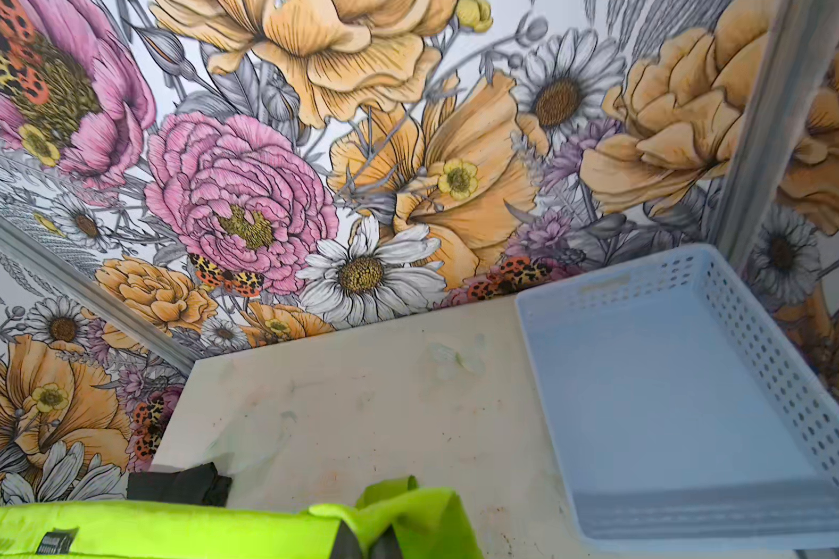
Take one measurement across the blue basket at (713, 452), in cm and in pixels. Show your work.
Actual span ≈ 34.1 cm
Edge pixels: (663, 252), (744, 547)
Span in pixels = √((744 − 663)² + (547 − 252)²) = 306 px
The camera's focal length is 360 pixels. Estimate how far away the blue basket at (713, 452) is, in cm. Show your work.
Distance from the camera = focal length × actual span ÷ span in pixels = 360 × 34.1 ÷ 306 = 40.1 cm
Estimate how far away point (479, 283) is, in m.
0.692
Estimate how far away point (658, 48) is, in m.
0.387
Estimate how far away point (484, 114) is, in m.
0.460
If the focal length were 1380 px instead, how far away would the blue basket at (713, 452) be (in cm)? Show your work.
Distance from the camera = focal length × actual span ÷ span in pixels = 1380 × 34.1 ÷ 306 = 153.8 cm
